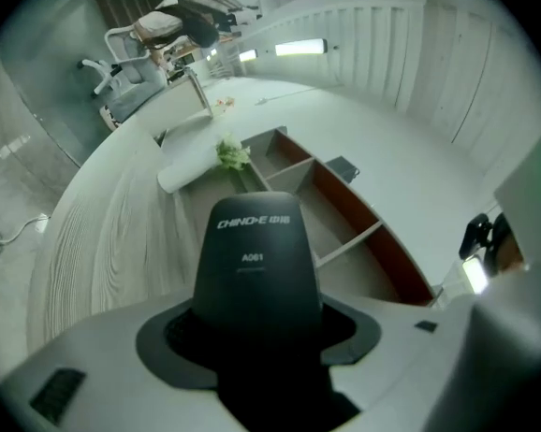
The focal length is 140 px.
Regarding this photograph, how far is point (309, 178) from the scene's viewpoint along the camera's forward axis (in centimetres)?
54.4

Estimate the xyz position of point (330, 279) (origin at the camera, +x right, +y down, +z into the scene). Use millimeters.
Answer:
(187, 193, 397)

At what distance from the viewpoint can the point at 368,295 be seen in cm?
35.3

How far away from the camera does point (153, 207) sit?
1.098 feet

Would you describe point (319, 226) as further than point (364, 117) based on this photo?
No

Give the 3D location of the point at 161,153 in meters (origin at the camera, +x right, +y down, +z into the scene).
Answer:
(-0.487, -0.285, 0.506)

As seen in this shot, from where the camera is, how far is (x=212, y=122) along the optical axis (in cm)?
125.0

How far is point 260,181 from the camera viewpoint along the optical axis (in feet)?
1.606

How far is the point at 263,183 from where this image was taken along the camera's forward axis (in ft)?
1.532

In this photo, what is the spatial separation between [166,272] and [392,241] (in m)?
0.578

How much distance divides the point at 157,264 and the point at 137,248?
0.206 ft

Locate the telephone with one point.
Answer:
[255,277]

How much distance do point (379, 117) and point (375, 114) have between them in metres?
0.060

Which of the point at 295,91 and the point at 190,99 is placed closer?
the point at 190,99

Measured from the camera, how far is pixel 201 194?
0.671 m

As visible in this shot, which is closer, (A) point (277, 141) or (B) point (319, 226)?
(B) point (319, 226)

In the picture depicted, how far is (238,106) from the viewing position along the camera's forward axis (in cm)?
138.2

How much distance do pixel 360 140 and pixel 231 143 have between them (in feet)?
2.563
